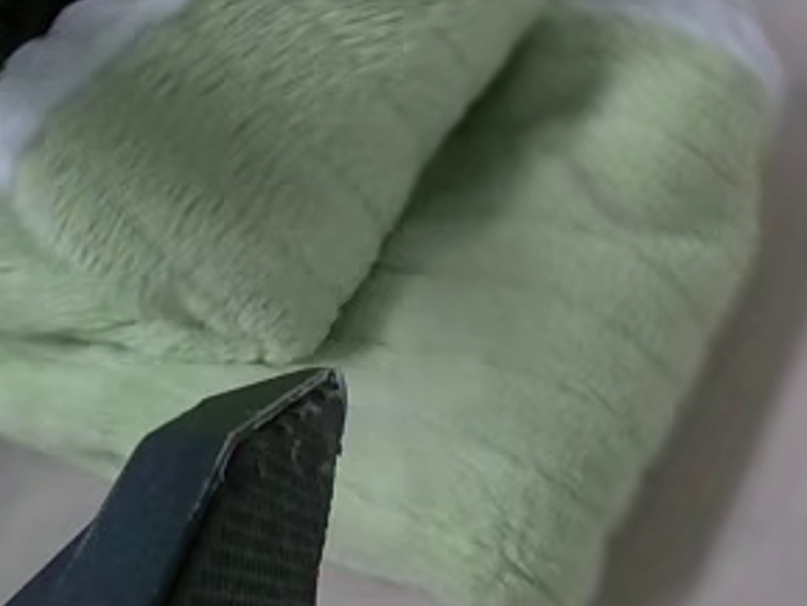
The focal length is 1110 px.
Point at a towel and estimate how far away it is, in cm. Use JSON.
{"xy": [337, 124], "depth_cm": 15.9}
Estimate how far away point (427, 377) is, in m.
0.161
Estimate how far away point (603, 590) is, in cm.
15.4
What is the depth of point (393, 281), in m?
0.175
